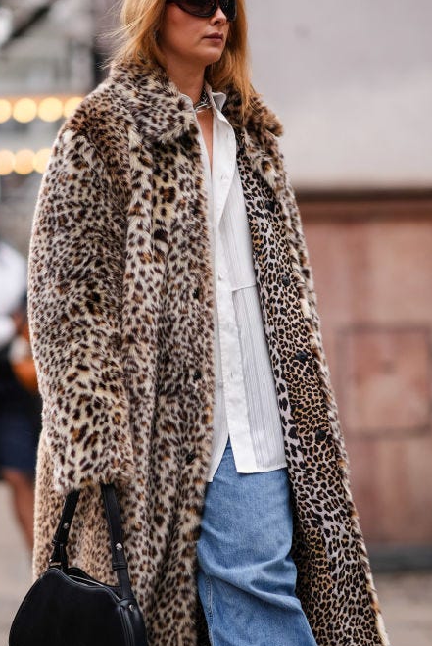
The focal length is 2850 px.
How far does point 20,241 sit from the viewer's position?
52693mm

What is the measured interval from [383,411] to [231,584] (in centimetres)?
1043

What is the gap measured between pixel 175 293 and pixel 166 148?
379 millimetres

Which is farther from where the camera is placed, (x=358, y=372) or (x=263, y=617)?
(x=358, y=372)

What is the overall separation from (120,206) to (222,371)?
1.50ft

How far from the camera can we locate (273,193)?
6.98 meters

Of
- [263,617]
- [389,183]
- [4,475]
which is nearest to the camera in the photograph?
[263,617]

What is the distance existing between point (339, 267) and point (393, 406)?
2.91 ft

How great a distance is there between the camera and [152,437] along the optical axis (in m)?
6.67

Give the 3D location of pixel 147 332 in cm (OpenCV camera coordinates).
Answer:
(-16, 2, 661)

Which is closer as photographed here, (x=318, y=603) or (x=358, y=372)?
(x=318, y=603)

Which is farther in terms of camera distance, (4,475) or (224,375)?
(4,475)

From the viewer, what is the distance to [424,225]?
55.0ft

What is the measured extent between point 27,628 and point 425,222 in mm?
10476

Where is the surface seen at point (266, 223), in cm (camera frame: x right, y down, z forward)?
(12, -24, 684)

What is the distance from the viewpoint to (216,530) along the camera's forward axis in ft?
21.4

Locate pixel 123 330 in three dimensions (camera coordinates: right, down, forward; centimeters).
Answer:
(-21, 2, 660)

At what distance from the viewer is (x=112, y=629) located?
6.10 m

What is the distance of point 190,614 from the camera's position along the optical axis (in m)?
6.61

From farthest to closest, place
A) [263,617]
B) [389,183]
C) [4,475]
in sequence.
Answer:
1. [389,183]
2. [4,475]
3. [263,617]

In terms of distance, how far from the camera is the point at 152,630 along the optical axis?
660 cm

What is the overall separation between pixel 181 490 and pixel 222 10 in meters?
1.18

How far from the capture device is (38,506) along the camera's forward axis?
7085 mm
